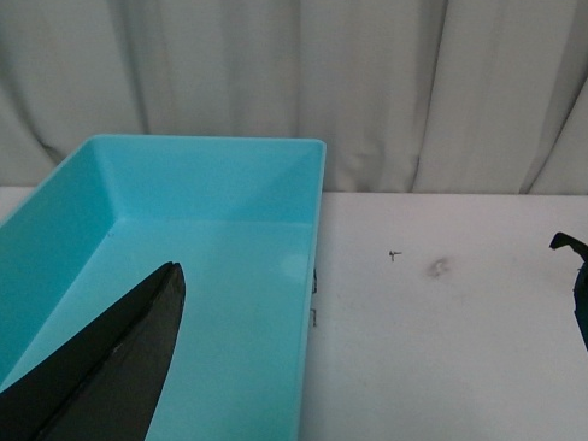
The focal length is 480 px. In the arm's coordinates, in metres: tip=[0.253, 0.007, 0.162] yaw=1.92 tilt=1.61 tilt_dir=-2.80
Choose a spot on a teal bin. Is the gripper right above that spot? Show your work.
Teal bin: pixel (205, 231)
Spot straight below the gripper: below the picture
Gap right in the picture ≈ -0.128 m
Gap up in the picture ≈ 0.337 m
Picture right, in the arm's axes = (cos(yaw), sin(yaw)) = (cos(1.92), sin(1.92)) = (-0.342, 0.940)
Picture up, in the arm's axes = (-sin(yaw), cos(yaw)) = (-0.940, -0.342)
Move = gap right × picture right + gap up × picture up = -0.128 × (-0.342, 0.940) + 0.337 × (-0.940, -0.342) = (-0.273, -0.236) m
New position = tip + move = (0.253, 0.007) + (-0.273, -0.236) = (-0.020, -0.229) m
Length of the move = √((-0.273)² + (-0.236)²) = 0.361 m
Lined up (within 0.02 m)? 0.361 ≥ 0.02, so no
